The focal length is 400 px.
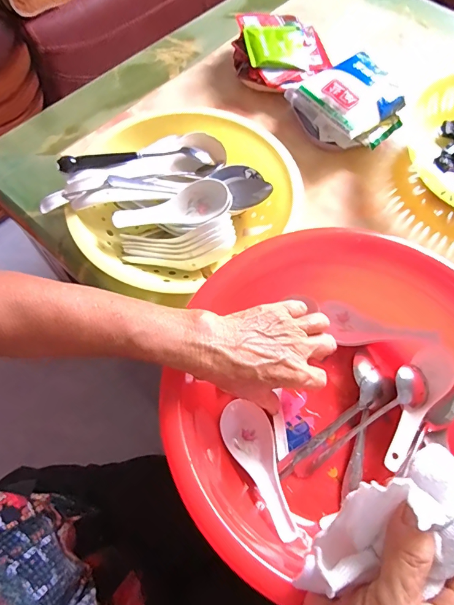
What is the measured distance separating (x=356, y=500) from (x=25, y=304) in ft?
0.78

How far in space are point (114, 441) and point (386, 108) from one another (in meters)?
0.77

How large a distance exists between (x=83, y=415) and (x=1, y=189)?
51.6 centimetres

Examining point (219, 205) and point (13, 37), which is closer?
point (219, 205)

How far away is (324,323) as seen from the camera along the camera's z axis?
0.35 metres

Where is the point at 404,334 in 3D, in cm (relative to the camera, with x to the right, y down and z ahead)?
(17.8, 3.2, 39.9)

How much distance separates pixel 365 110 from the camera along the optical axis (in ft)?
1.67

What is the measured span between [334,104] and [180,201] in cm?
24.7

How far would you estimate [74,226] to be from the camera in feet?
1.37

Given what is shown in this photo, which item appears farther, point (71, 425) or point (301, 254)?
point (71, 425)

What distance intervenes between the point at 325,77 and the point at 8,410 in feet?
2.81

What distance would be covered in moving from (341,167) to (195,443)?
0.40m

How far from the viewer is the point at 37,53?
84.0 cm

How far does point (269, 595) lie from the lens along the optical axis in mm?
260

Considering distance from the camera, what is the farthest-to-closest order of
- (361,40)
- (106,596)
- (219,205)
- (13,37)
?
1. (13,37)
2. (361,40)
3. (219,205)
4. (106,596)

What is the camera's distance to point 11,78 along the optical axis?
84.5cm

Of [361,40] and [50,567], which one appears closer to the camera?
[50,567]

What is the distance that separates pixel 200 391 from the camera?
38.4cm

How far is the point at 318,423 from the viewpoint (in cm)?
39.1

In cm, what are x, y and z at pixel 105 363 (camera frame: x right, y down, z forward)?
(-26.8, 13.5, 88.1)

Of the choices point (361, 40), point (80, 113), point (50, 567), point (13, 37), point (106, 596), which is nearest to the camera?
point (50, 567)

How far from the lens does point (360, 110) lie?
1.662 feet

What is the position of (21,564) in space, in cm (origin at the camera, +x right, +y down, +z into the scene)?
(-13.5, 17.2, 26.1)
